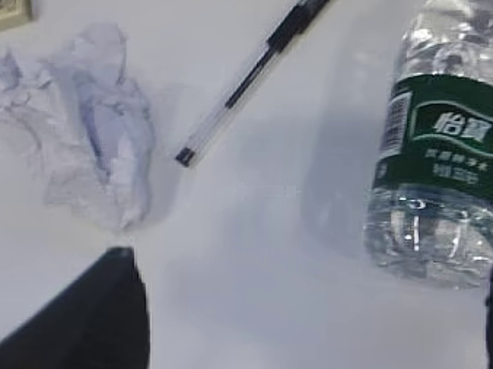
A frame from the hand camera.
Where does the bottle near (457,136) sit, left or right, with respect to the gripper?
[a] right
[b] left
a
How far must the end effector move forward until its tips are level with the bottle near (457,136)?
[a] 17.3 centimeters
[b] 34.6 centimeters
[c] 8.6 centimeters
a
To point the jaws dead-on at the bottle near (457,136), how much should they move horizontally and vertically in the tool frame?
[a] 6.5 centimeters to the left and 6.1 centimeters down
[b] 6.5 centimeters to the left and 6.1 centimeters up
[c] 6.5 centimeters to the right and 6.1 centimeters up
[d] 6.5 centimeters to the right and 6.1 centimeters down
d
